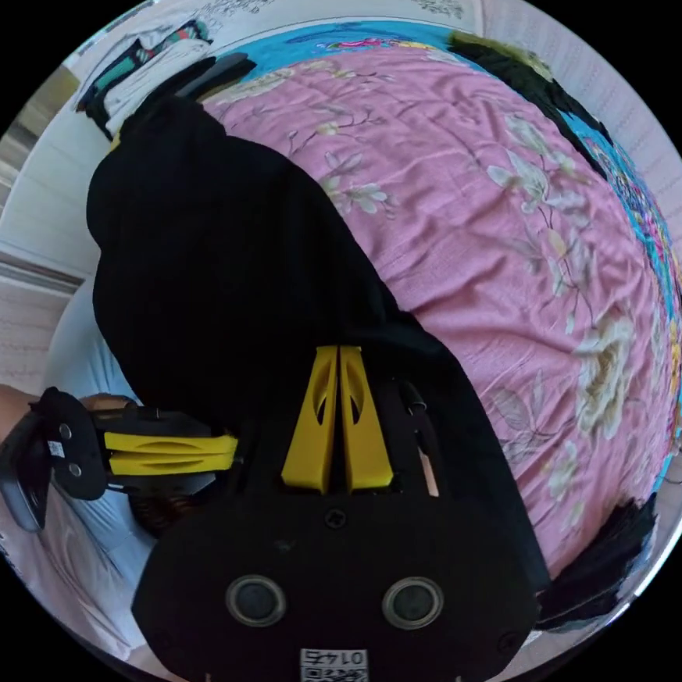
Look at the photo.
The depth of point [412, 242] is 7.0 inches.
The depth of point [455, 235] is 7.0 inches.
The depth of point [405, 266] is 6.9 inches.
